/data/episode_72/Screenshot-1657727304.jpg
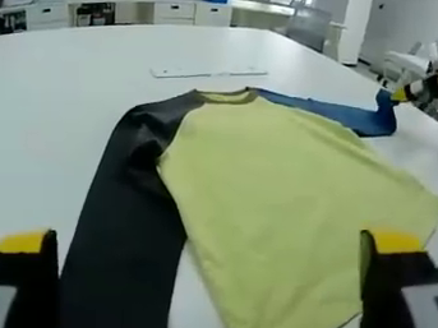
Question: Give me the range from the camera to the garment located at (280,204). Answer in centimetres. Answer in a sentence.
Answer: The distance from the camera to the garment located at (280,204) is 30 cm.

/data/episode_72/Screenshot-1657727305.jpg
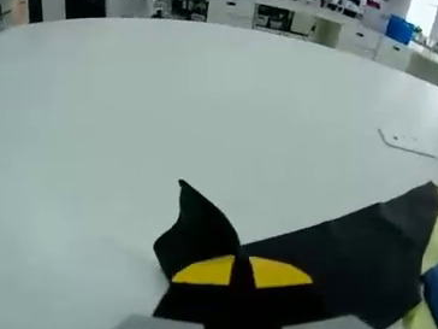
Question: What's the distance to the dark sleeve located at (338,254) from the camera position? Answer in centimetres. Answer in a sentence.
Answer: The estimated depth of the dark sleeve located at (338,254) from the camera is 21 cm.

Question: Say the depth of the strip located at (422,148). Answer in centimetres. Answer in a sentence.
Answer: Judging by eye, the strip located at (422,148) is 38 cm from the camera.

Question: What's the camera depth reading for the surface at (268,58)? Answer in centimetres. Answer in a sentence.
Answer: The camera is separated from the surface at (268,58) by 60 cm.

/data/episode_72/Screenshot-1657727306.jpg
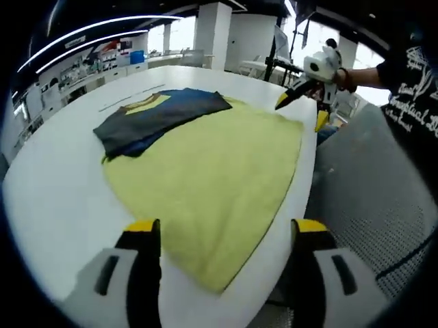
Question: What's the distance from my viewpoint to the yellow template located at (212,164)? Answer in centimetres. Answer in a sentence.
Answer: The camera is separated from the yellow template located at (212,164) by 20 cm.

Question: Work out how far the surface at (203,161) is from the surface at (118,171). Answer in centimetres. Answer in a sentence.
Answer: The estimated distance from the surface at (118,171) to the surface at (203,161) is 13 cm.

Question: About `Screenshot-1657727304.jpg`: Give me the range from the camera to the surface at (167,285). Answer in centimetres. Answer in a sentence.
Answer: The z-distance from the camera to the surface at (167,285) is 20 cm.

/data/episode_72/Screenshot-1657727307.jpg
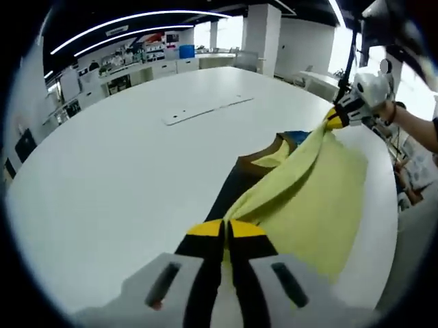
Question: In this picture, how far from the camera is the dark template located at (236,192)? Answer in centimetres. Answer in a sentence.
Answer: The dark template located at (236,192) appears at a camera distance of 18 cm.

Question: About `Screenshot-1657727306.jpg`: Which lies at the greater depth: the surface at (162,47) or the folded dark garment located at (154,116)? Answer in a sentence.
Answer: Between the surface at (162,47) and the folded dark garment located at (154,116), the object deeper in the scene is the surface at (162,47).

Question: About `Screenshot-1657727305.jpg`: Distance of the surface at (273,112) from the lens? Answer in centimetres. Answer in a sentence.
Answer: The distance from the camera to the surface at (273,112) is 40 cm.

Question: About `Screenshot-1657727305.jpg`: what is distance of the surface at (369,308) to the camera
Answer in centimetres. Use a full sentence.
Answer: The distance from the camera to the surface at (369,308) comes out to 16 cm.

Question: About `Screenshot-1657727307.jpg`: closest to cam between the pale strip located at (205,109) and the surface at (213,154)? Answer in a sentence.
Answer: In the depth comparison of the pale strip located at (205,109) and the surface at (213,154), the closer one is the surface at (213,154).

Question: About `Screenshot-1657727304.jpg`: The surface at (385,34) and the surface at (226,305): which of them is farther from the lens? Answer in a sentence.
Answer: Of the surface at (385,34) and the surface at (226,305), the more distant from the viewpoint is the surface at (385,34).

